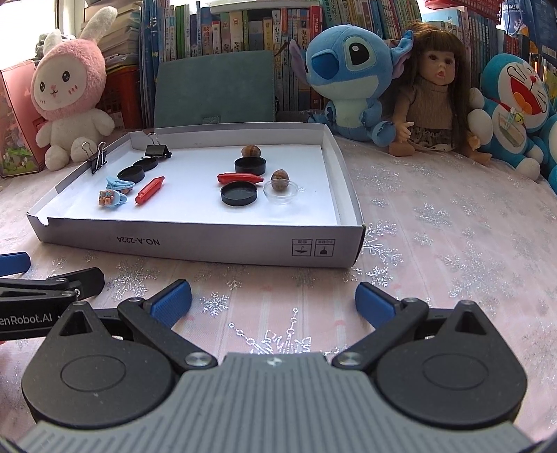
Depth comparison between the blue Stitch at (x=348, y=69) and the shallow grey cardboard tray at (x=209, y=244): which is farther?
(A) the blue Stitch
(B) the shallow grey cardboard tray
(A) the blue Stitch

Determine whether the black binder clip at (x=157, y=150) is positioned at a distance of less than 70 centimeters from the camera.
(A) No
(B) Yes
(B) Yes

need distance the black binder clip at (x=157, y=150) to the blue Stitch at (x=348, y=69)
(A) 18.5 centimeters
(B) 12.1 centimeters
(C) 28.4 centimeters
(C) 28.4 centimeters

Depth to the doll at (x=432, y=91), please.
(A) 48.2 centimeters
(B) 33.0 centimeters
(B) 33.0 centimeters

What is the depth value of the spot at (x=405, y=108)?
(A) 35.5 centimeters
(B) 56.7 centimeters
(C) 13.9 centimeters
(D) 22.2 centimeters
(A) 35.5 centimeters

